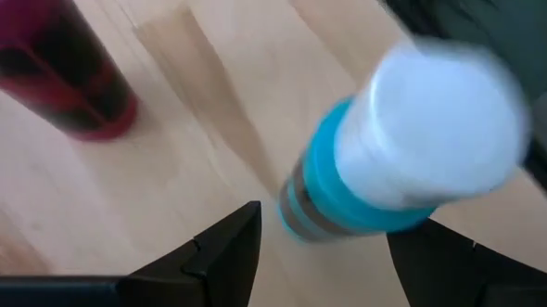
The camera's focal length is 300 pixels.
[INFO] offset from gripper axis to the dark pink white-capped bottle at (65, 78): 83 mm left / 50 mm up
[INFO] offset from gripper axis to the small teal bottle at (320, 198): 5 mm left / 25 mm up
